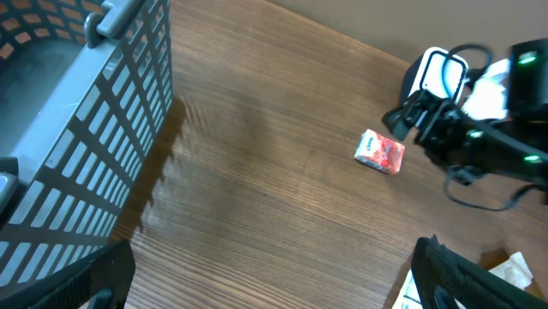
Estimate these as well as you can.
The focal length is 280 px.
How much does the wrist need to advance for the fingertips to be even with the small red packet located at (x=379, y=153)?
1: 34.9 centimeters 2: 50.2 centimeters
Answer: 1
what's the side-to-side gap from the fingers to the small red packet located at (x=379, y=153)
1: right by 17.6 centimeters 2: left by 17.6 centimeters
Answer: 1
